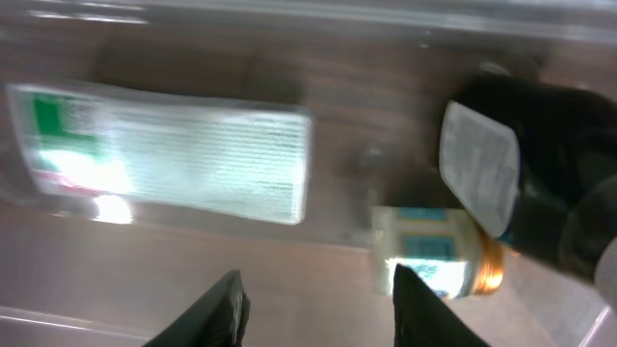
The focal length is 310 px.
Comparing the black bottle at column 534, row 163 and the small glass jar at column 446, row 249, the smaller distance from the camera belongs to the black bottle.
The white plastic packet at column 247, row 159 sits 131 mm from the camera.
